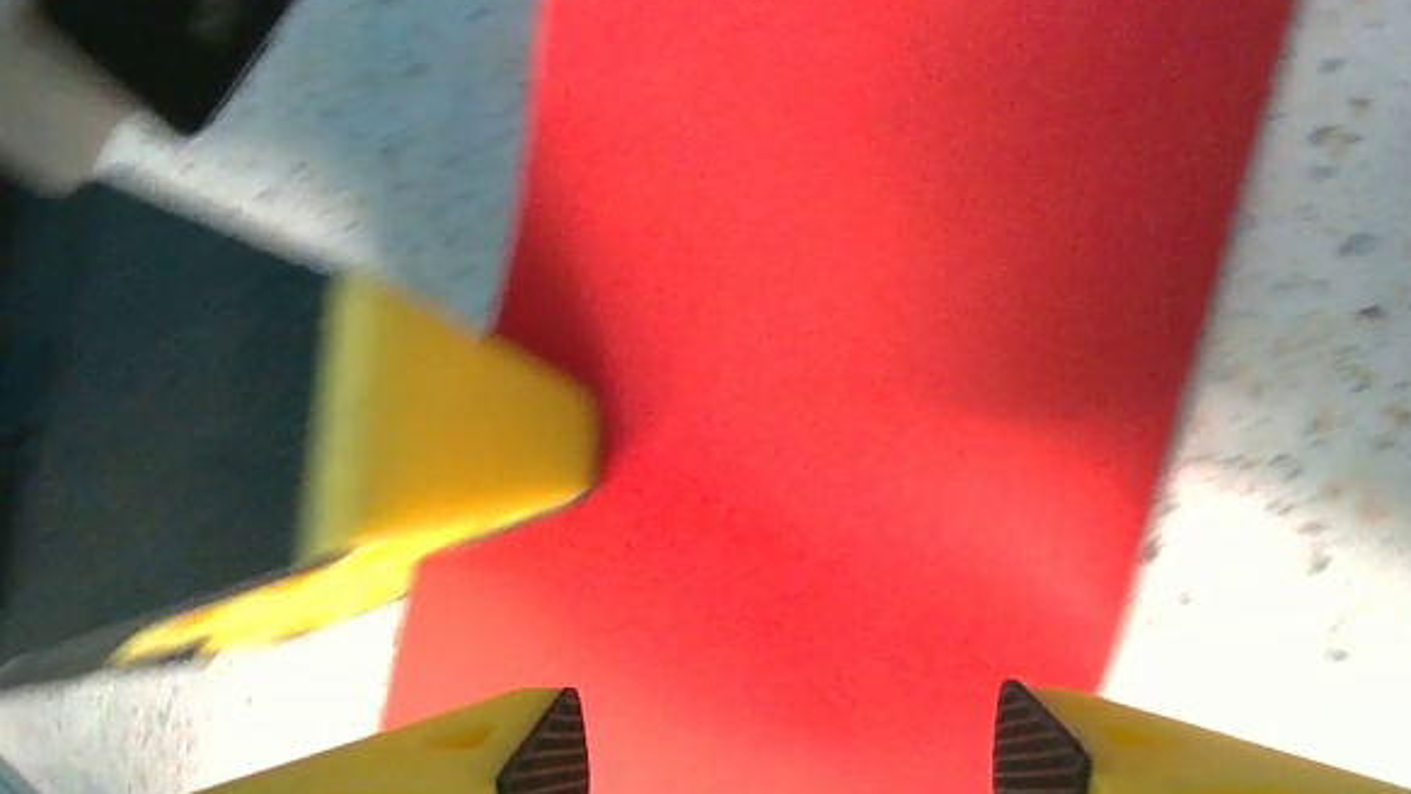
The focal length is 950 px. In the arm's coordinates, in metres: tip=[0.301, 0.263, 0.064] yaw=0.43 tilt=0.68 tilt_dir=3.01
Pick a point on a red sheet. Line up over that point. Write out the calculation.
Red sheet: at (906, 68)
Where the gripper would land: (1003, 579)
Offset right in the image ~ -0.015 m
Offset up in the image ~ 0.074 m
Image right, in the arm's axes = (cos(yaw), sin(yaw)) = (cos(0.43), sin(0.43)) = (0.909, 0.417)
Image up, in the arm's axes = (-sin(yaw), cos(yaw)) = (-0.417, 0.909)
Move = offset right * image right + offset up * image up = -0.015 * (0.909, 0.417) + 0.074 * (-0.417, 0.909) = (-0.044, 0.061) m
Goal = tip + move = (0.301, 0.263) + (-0.044, 0.061) = (0.257, 0.324) m
Distance to move = sqrt((-0.044)**2 + 0.061**2) = 0.075 m
Lined up to begin with (within 0.02 m)? 0.075 >= 0.02, so no
